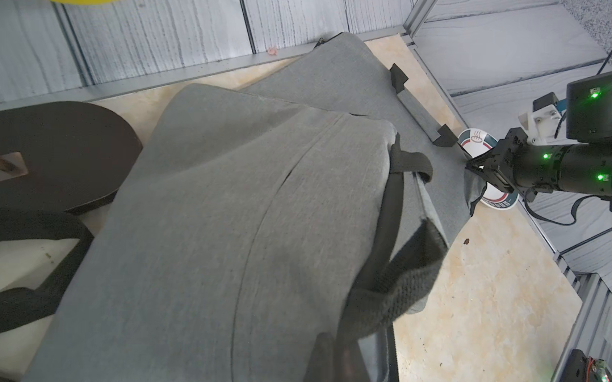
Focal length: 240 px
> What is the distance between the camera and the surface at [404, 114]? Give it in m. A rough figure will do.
About 0.46 m
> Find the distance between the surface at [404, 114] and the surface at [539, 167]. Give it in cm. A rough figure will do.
About 23 cm
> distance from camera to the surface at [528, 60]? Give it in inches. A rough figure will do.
About 18 in
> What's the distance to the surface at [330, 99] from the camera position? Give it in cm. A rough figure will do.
About 41 cm
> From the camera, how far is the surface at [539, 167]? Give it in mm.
About 285 mm
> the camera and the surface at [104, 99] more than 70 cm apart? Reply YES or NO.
NO
